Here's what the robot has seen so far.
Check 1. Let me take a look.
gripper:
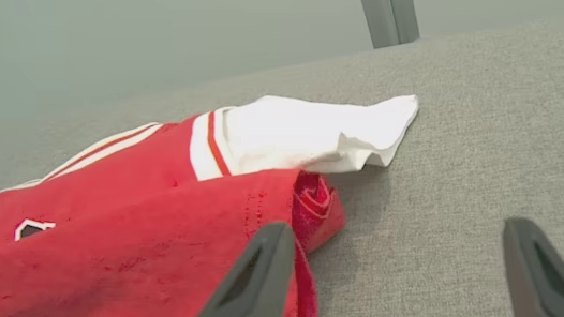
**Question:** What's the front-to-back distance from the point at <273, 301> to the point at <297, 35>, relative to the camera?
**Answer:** Approx. 70.9 cm.

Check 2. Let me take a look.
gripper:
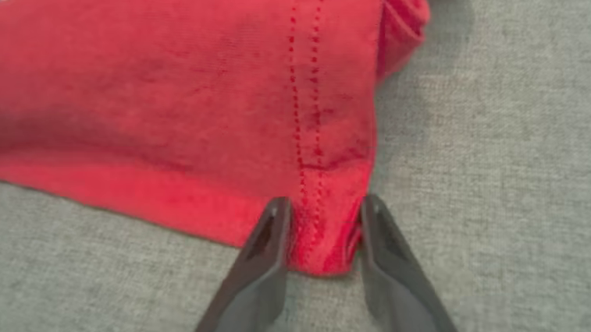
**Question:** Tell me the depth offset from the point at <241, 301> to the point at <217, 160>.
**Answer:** Approx. 3.4 cm.

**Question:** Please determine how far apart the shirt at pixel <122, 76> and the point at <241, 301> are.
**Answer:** Approx. 6.6 cm.

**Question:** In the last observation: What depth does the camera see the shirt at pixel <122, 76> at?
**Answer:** Approx. 10.0 cm.

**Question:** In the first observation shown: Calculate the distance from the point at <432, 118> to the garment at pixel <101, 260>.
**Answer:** Approx. 19.1 cm.

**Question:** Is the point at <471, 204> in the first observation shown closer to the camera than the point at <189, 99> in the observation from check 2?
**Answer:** No.

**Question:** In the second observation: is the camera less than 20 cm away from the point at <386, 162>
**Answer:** Yes.

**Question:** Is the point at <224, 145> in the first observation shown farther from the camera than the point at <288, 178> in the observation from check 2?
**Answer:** Yes.

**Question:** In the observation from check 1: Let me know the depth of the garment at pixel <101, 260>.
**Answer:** Approx. 22.7 cm.

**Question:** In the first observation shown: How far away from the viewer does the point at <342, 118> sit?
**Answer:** Approx. 28.5 cm.

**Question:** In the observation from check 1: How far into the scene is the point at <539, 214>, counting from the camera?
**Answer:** Approx. 21.3 cm.

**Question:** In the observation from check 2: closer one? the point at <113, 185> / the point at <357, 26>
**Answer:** The point at <357, 26>.

